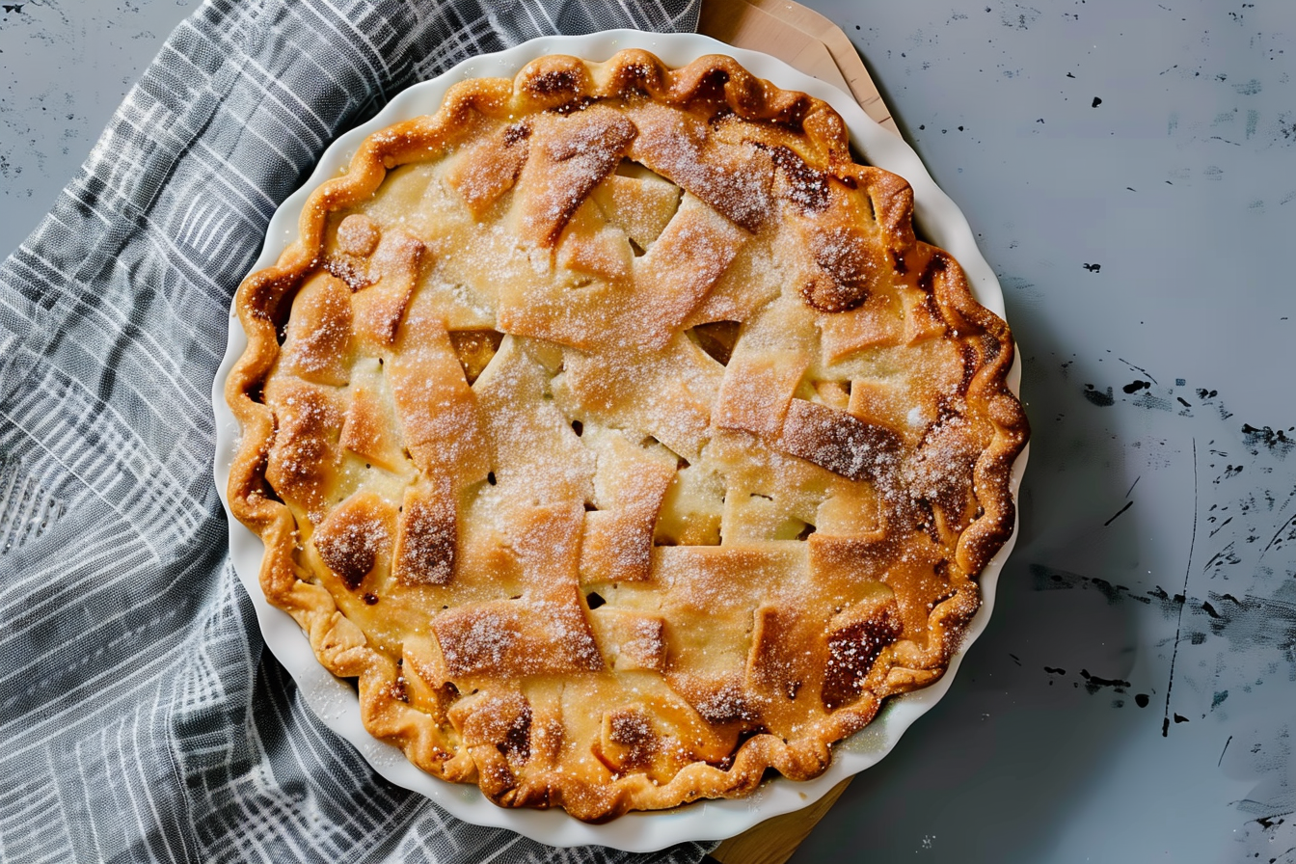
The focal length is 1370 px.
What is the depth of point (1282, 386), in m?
0.520
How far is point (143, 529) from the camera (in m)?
0.498
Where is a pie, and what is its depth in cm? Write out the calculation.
Pixel: (621, 438)
Endpoints: (238, 315), (997, 548)
Apparent size = sqrt((997 - 238)^2 + (548 - 315)^2) = 794 px
Real size: about 25.7 cm
Distance = focal length * real size / apparent size = 1370 * 25.7 / 794 = 44.3 cm
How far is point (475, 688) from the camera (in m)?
0.443
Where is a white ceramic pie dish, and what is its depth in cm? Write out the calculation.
Pixel: (342, 697)
Endpoints: (537, 840), (692, 37)
Apparent size = sqrt((692 - 537)^2 + (840 - 37)^2) = 818 px
Real size: about 27.1 cm
Distance = focal length * real size / apparent size = 1370 * 27.1 / 818 = 45.4 cm
